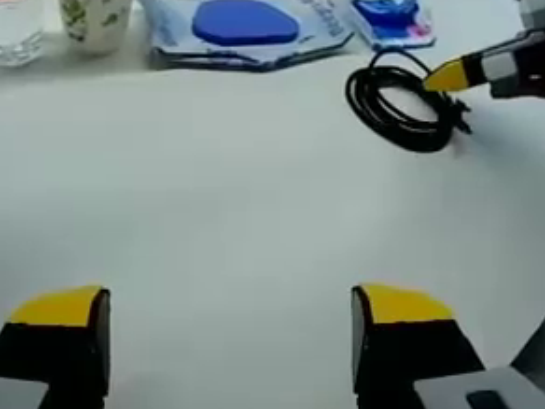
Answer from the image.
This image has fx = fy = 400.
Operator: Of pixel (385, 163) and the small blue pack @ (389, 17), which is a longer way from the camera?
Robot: The small blue pack @ (389, 17)
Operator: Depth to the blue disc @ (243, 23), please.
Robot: 33.5 cm
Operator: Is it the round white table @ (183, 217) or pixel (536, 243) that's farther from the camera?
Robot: Pixel (536, 243)
